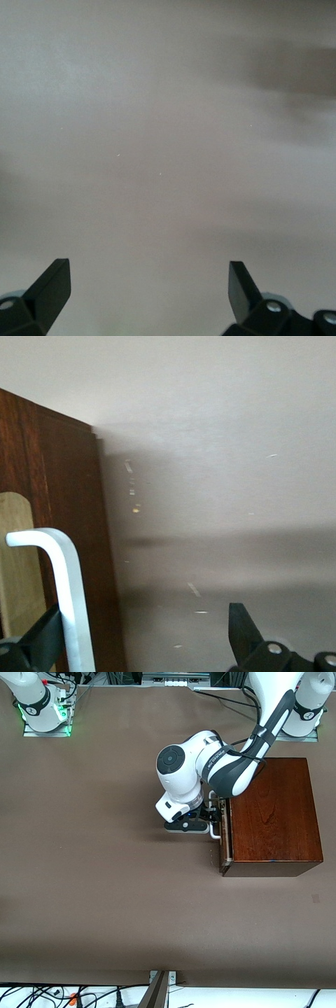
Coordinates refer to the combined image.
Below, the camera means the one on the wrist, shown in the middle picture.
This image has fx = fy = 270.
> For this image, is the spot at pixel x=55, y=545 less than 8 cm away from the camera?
No
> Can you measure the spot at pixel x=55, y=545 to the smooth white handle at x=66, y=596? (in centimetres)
Estimated: 2.6 cm.
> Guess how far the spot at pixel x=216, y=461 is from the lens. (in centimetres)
The spot at pixel x=216, y=461 sits about 25.6 cm away.
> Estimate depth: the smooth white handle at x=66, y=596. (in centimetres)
Around 13.6 cm.
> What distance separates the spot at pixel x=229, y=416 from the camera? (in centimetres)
Approximately 24.9 cm.
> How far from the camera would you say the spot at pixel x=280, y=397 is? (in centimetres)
I'd say 23.7 cm.
